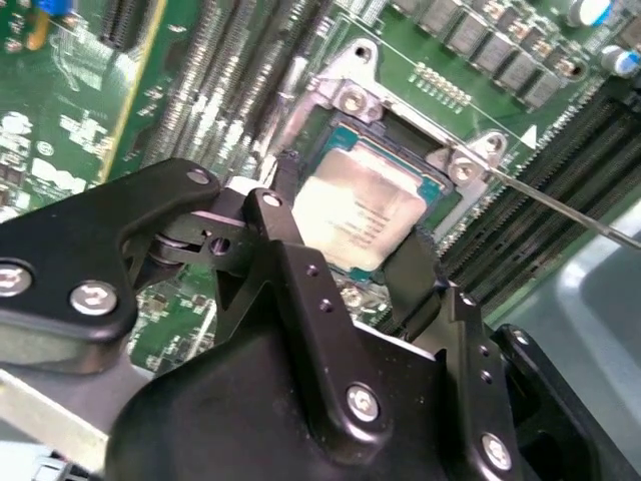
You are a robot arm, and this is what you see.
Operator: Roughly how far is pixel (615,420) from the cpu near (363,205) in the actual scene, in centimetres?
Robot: About 10.8 centimetres.
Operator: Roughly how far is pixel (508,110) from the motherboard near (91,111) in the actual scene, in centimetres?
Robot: About 14.4 centimetres.
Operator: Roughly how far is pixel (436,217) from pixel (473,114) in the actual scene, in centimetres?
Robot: About 4.0 centimetres.
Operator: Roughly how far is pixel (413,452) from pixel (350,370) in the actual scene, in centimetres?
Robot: About 1.8 centimetres.
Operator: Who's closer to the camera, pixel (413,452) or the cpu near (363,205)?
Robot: Closer: pixel (413,452)
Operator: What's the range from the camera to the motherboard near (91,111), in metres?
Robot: Its depth is about 0.138 metres.
